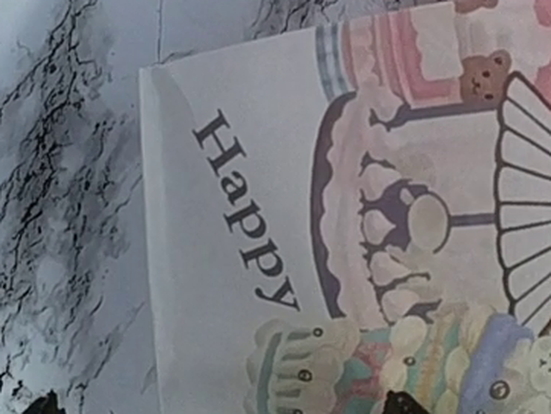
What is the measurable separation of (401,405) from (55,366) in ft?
0.43

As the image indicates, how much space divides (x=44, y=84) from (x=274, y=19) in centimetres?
10.1

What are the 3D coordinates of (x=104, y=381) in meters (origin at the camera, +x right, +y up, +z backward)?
(-0.062, -0.067, -0.178)

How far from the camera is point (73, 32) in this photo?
173 mm

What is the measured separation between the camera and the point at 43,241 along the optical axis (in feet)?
0.55

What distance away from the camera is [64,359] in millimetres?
172

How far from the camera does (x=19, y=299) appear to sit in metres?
0.17

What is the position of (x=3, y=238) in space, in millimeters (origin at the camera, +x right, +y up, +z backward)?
(-95, -13, -163)

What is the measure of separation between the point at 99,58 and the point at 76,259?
0.246 ft

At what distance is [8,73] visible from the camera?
162mm

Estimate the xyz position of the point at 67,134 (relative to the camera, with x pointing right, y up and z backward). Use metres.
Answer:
(-0.074, 0.025, -0.173)

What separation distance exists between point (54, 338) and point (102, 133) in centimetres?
7.8

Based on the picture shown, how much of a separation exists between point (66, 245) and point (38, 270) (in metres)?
0.01

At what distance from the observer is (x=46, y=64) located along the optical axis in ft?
0.55

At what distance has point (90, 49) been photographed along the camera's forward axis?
176 millimetres

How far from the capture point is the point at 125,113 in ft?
0.60

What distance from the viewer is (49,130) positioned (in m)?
0.17
